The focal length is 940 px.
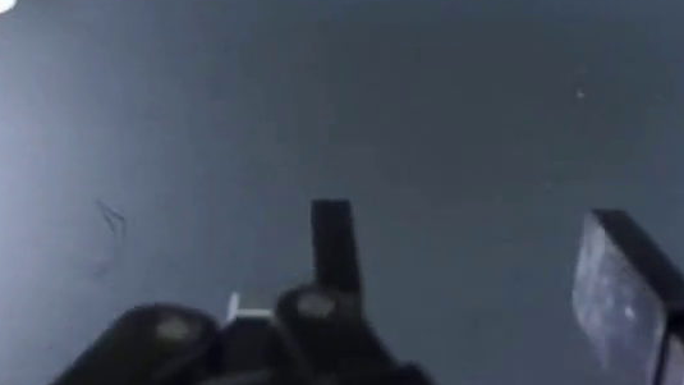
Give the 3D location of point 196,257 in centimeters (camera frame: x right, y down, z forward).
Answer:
(-8.9, 4.0, 57.1)

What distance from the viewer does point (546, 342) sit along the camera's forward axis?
0.551 meters

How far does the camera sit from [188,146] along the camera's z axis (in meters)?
0.539

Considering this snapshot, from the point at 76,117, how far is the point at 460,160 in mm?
225

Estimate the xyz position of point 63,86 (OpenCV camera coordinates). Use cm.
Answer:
(-16.3, -6.2, 53.9)

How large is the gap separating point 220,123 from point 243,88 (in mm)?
26

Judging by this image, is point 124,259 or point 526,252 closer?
point 526,252

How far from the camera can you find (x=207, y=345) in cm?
11.6

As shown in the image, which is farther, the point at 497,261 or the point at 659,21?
the point at 497,261

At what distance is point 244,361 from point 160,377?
0.056 ft

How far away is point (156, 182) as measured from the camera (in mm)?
553

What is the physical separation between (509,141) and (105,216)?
24.7cm

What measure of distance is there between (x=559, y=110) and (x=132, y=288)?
283 mm

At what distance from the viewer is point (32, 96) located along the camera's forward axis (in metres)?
0.545

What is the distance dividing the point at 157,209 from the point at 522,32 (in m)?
0.237

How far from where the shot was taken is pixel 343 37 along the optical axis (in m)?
0.495

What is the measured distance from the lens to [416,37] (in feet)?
1.602

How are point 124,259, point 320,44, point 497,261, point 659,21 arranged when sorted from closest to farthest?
point 659,21 → point 320,44 → point 497,261 → point 124,259

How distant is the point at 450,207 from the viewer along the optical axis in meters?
0.525

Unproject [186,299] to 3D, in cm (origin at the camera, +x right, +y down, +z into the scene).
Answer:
(-9.8, 6.7, 58.5)

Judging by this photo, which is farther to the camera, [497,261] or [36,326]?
[36,326]

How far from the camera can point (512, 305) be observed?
0.544 meters

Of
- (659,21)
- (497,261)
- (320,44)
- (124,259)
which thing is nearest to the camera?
(659,21)
